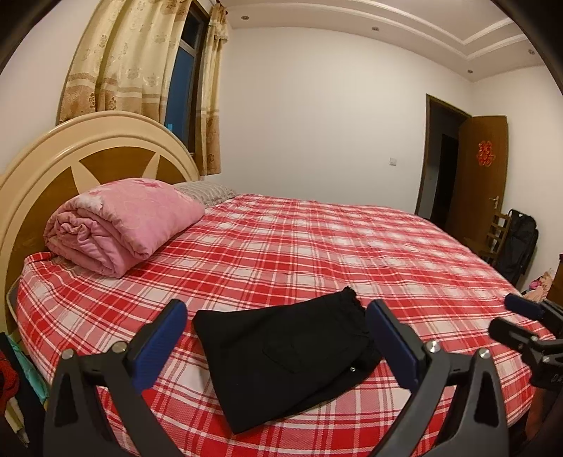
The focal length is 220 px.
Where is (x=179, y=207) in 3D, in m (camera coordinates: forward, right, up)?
(0.707, -0.338, 0.114)

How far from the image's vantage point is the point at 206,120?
5.282 feet

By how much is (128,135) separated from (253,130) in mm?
1563

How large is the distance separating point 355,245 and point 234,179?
187.7 centimetres

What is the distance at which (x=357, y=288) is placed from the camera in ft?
1.753

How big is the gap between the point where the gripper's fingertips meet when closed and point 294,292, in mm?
380

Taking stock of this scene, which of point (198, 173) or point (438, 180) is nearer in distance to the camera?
point (198, 173)

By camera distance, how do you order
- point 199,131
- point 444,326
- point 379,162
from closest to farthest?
point 444,326
point 199,131
point 379,162

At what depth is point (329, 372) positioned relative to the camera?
275 millimetres

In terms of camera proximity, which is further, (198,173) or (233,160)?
(233,160)

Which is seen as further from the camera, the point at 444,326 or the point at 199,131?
the point at 199,131

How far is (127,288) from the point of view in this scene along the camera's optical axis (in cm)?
41.7

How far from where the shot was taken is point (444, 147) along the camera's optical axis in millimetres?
3097

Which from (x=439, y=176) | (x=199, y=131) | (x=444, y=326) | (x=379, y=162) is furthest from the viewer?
(x=439, y=176)

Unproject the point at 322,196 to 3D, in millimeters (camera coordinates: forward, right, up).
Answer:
(2362, 534, 487)

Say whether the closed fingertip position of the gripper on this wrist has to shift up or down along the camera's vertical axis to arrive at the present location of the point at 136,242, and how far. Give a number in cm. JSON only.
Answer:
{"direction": "up", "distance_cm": 2.9}

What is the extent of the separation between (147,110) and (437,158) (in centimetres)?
484.9

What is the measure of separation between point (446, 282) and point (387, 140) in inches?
83.56

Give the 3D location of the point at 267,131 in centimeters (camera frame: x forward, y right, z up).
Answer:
(213.6, -7.9, 118.2)

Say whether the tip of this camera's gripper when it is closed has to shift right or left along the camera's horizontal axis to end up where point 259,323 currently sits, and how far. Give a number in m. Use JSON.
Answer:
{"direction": "left", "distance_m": 0.027}

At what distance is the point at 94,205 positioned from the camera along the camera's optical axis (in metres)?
0.412

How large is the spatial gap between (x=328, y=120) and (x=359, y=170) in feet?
2.178

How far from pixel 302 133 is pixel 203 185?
1.413 m

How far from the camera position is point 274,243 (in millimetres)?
743

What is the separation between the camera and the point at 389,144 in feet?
6.794

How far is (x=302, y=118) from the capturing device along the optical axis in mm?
2064

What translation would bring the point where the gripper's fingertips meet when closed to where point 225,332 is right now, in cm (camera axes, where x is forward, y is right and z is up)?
(18.1, -7.8, -11.1)
